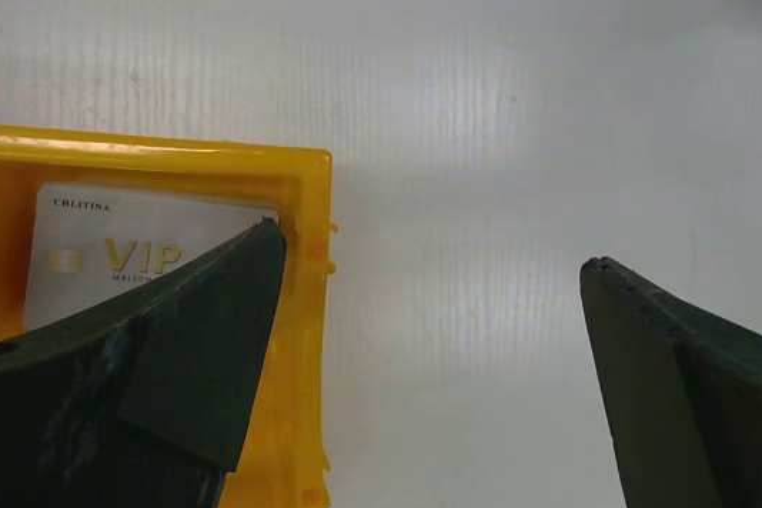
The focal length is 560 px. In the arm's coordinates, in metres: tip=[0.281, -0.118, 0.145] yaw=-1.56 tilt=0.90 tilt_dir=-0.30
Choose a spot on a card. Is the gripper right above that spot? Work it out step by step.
Card: at (103, 241)
Spot straight below the gripper: (341, 229)
Offset right in the picture: about -0.097 m
Offset up in the picture: about 0.001 m
Picture right, in the arm's axes = (cos(yaw), sin(yaw)) = (cos(-1.56), sin(-1.56)) = (0.011, -1.000)
Picture up, in the arm's axes = (-sin(yaw), cos(yaw)) = (1.000, 0.011)
Move = offset right * picture right + offset up * picture up = -0.097 * (0.011, -1.000) + 0.001 * (1.000, 0.011) = (0.000, 0.097) m
Goal = tip + move = (0.281, -0.118) + (0.000, 0.097) = (0.281, -0.021) m
Length of the move = sqrt(0.000^2 + 0.097^2) = 0.097 m
Lined up (within 0.02 m)? 0.097 >= 0.02, so no
